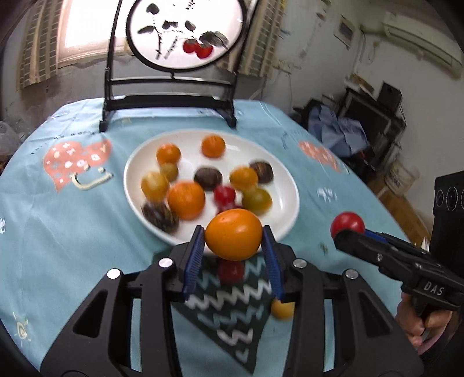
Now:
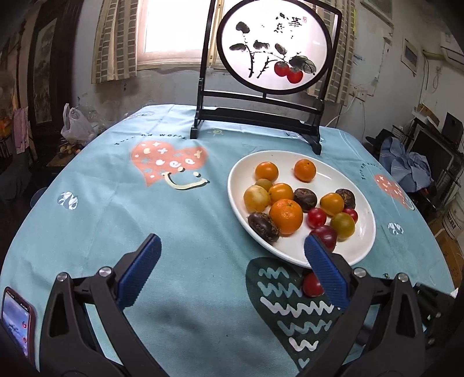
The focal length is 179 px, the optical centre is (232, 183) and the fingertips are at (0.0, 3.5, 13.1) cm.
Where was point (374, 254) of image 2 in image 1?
[304, 225]
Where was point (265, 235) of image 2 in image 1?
[162, 225]
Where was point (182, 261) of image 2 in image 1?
[93, 264]
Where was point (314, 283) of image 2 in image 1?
[230, 267]
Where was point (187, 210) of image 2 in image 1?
[92, 209]
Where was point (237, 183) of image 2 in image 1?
[137, 171]
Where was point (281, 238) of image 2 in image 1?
[181, 224]
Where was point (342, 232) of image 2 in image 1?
[255, 206]
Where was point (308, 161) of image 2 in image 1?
[215, 136]
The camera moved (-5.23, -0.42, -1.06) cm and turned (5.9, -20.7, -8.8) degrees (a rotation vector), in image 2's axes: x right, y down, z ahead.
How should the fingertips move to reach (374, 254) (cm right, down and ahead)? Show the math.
In image 1: (304, 225)
Lens distortion: too large to triangulate
Depth by eye: about 20.6 cm
Right of the camera: about 23.6 cm
Down from the camera: about 11.7 cm
From the fingertips = (right, down, depth) - fingertips = (23.6, 11.7, 20.6) - (0.0, 3.5, 13.1) = (23.6, 8.2, 7.5) cm
Between the fingers? no
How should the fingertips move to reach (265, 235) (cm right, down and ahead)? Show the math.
In image 1: (162, 225)
Lens distortion: too large to triangulate
Depth by eye: about 18.2 cm
Right of the camera: about 3.6 cm
Down from the camera: about 5.5 cm
From the fingertips = (right, down, depth) - fingertips = (3.6, 5.5, 18.2) - (0.0, 3.5, 13.1) = (3.6, 2.0, 5.1) cm
Between the fingers? no
